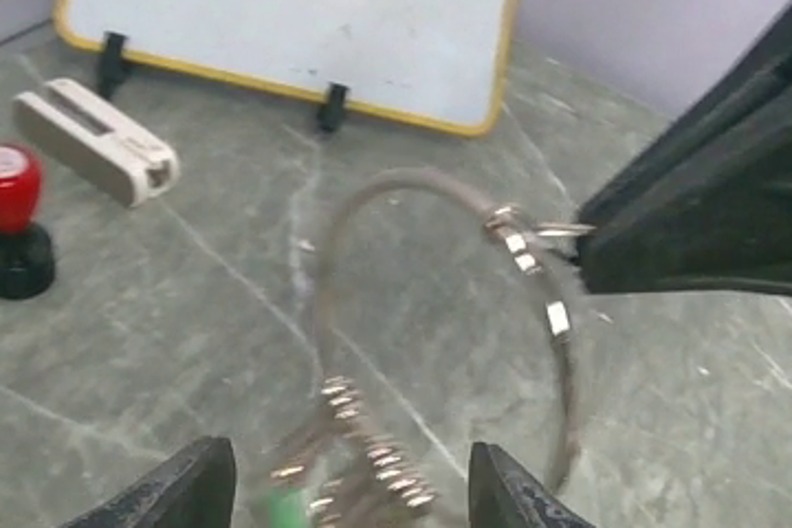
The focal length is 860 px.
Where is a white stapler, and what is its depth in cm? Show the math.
Location: (89, 135)
Opposite edges: (22, 92), (167, 188)
Span in pixels = √((167 − 22)² + (188 − 92)²) = 174 px
True span ≈ 10.3 cm
Distance from the camera = focal length × true span / span in pixels = 860 × 10.3 / 174 = 50.9 cm
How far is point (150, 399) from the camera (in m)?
0.42
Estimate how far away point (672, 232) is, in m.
0.16
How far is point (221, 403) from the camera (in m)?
0.43
